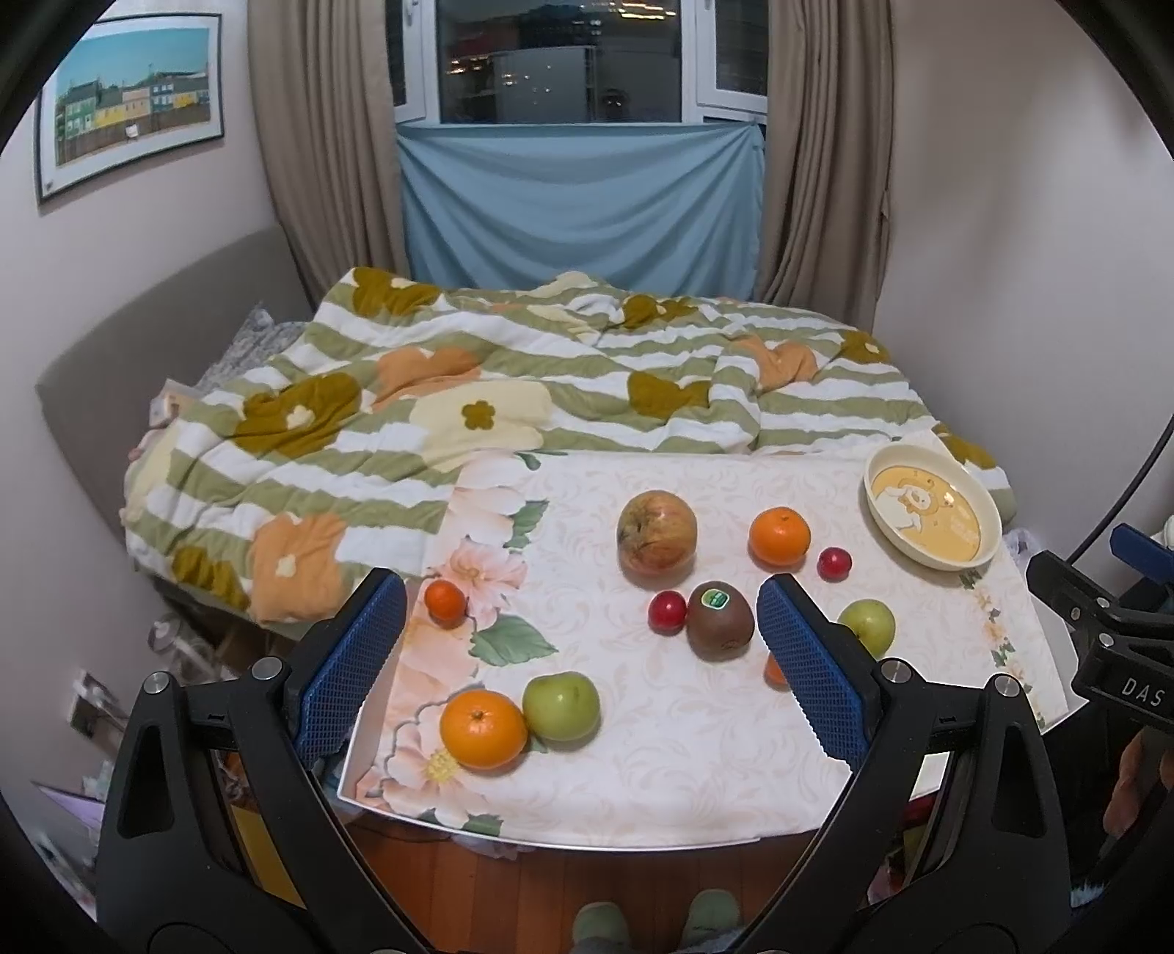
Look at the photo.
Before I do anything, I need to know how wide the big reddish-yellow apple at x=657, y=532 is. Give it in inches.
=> Something like 2.6 inches.
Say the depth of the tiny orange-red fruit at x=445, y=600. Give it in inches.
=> It's roughly 13.4 inches from the lens.
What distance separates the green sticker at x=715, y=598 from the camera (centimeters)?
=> 32.2 centimeters, roughly.
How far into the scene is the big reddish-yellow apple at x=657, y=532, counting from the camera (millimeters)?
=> Estimated at 351 millimeters.
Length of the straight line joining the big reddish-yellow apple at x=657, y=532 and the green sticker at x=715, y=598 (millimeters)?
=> About 71 millimeters, straight-line.
